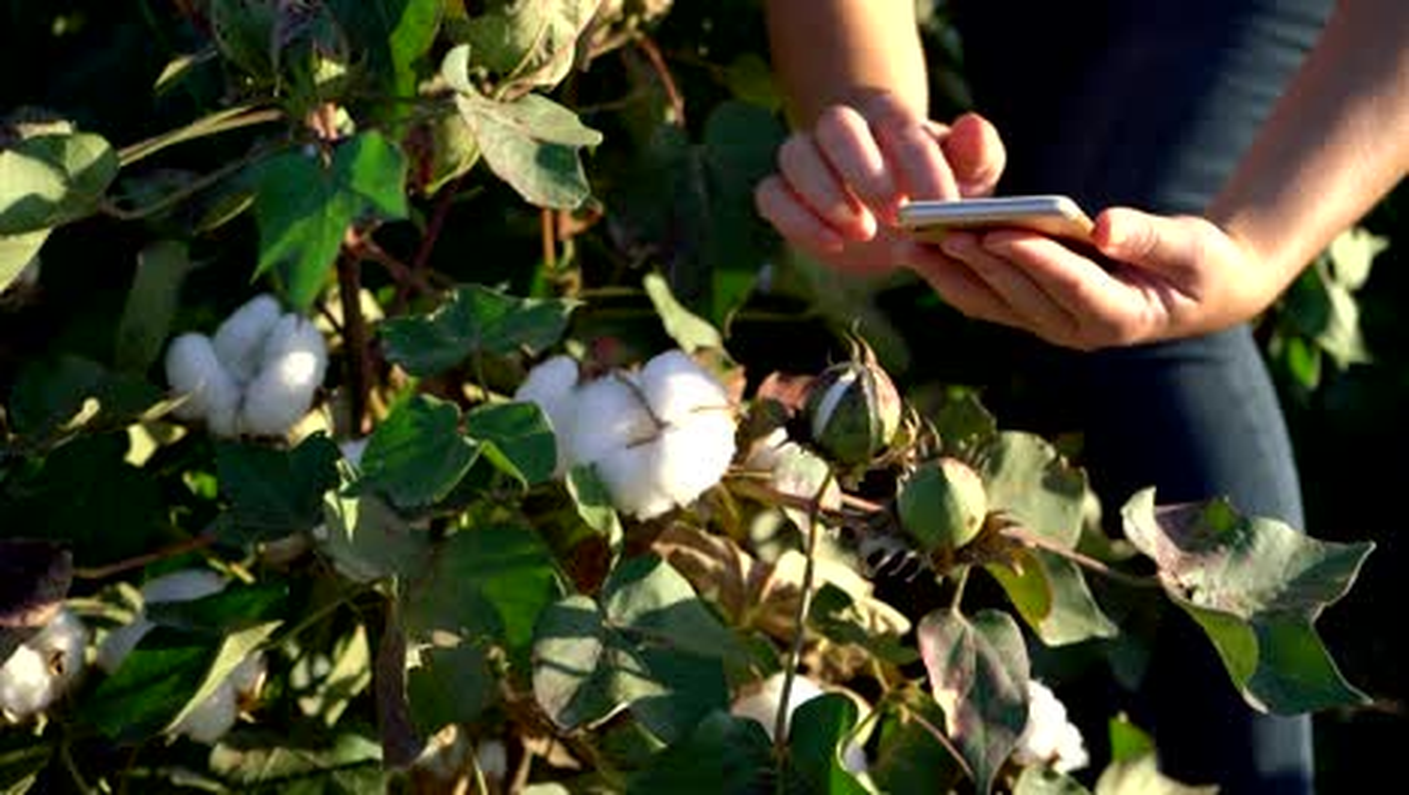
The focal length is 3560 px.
[request] Compute the norm of the vector from the green leaf @ 1253,594 to the cotton plant stem @ 802,621. Answer in meters. No need to be exact.
[reply] 0.2 m
[request] What's the distance from my viewpoint to the smartphone? Answer in meters. No need to be exact.
[reply] 1.5 m
